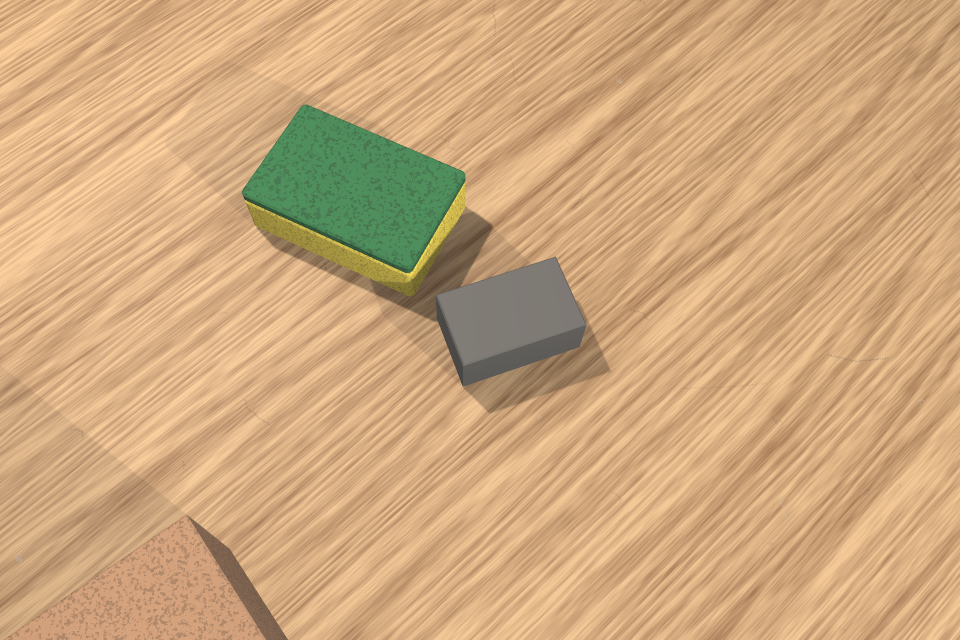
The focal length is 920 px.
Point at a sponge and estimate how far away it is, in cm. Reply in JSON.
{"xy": [356, 199], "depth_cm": 42.9}
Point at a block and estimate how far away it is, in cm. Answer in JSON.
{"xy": [509, 320], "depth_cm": 41.0}
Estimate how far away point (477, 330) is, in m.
0.41
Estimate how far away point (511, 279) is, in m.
0.42
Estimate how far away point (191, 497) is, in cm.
40.3
